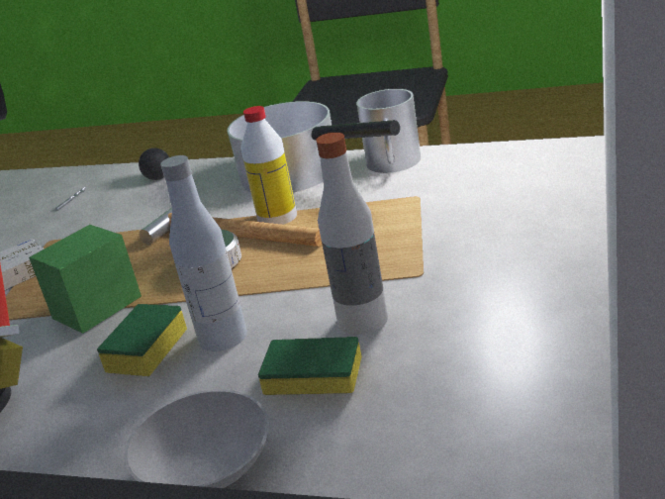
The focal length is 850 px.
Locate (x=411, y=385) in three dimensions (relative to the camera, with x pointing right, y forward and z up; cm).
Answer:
(8.1, 87.9, -14.1)

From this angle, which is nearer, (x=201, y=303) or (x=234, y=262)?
(x=201, y=303)

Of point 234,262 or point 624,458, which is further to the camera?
point 234,262

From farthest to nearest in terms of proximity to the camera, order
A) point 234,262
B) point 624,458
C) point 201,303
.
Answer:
point 234,262 → point 201,303 → point 624,458

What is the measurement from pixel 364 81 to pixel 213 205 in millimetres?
1270

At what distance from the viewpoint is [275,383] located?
892 mm

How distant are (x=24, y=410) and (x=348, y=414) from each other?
0.38m

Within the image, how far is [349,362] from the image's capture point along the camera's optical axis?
2.898 feet

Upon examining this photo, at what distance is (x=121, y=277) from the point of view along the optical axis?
43.37 inches

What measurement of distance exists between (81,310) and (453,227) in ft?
1.66

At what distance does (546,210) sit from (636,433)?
0.85 metres

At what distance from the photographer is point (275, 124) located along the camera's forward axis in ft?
4.82

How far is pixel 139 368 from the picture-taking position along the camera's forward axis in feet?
3.17

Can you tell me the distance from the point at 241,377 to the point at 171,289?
246 mm

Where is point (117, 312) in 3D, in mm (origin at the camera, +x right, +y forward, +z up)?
(-284, 1113, -83)

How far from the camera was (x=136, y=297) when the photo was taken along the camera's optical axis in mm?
1126

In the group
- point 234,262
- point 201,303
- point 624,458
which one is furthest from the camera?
point 234,262

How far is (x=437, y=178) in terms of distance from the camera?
1309 millimetres

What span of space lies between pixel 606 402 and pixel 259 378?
346mm

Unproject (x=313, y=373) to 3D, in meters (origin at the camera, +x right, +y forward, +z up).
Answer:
(-0.020, 0.878, -0.129)

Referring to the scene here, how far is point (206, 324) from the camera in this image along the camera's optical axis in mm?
976

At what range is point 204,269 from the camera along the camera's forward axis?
0.94 meters
